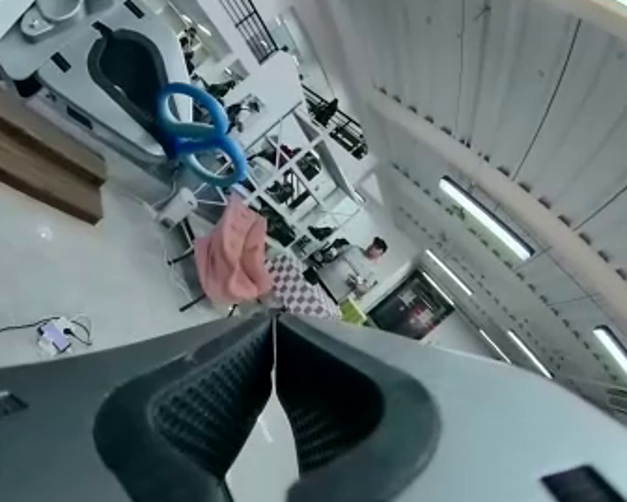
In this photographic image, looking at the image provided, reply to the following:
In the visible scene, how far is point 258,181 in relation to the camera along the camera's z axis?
9.513 feet

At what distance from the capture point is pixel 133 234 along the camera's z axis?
89.80 inches

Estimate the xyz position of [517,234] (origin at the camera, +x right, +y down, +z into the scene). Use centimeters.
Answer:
(221.7, -7.6, 283.3)

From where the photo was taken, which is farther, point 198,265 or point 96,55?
point 198,265

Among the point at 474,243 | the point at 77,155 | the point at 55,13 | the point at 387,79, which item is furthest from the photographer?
the point at 474,243

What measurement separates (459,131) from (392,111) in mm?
897

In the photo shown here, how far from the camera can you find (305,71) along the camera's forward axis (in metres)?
9.115

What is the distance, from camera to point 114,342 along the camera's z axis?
1.464 m

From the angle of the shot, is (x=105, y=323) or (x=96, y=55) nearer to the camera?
(x=96, y=55)

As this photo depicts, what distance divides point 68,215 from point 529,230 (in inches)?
158.78

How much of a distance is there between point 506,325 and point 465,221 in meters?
2.997

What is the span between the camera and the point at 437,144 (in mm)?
2929

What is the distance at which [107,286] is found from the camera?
1670 millimetres

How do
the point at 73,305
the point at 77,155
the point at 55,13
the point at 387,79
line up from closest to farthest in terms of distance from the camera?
the point at 55,13 → the point at 73,305 → the point at 77,155 → the point at 387,79

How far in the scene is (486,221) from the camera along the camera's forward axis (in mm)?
2851

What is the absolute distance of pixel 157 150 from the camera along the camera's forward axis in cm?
16.2

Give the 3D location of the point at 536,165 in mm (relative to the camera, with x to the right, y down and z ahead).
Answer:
(2003, -635, 2147)

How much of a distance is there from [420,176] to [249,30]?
23.814 feet

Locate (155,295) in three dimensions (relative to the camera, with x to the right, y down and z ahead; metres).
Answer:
(-1.221, 0.403, 2.082)

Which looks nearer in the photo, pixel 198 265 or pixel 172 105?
pixel 172 105

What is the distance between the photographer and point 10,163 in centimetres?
116.5

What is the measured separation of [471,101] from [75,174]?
3513 millimetres

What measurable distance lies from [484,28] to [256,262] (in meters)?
2.768
